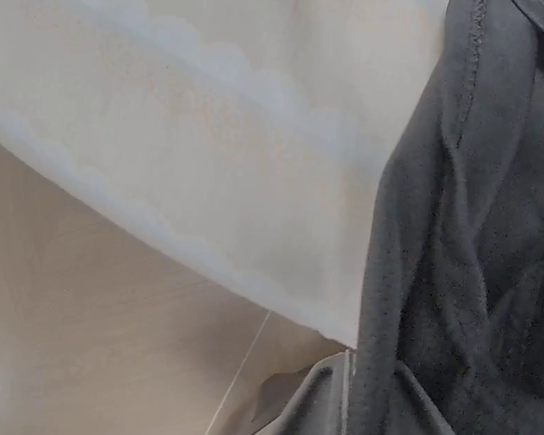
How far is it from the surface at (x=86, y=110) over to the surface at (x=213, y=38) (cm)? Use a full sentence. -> Measured point to point, the surface at (x=86, y=110) and the surface at (x=213, y=38) are 6.7 centimeters apart.
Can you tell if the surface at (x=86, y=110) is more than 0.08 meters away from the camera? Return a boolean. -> true
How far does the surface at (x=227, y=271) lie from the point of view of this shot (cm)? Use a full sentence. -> From the lens, the surface at (x=227, y=271) is about 16.0 centimeters away.
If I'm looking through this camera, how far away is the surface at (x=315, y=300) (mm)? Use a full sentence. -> The range from the camera to the surface at (x=315, y=300) is 154 millimeters.
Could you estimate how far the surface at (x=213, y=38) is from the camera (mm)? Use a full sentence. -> The surface at (x=213, y=38) is at a depth of 146 millimeters.
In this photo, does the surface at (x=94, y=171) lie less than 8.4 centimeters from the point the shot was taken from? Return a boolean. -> false
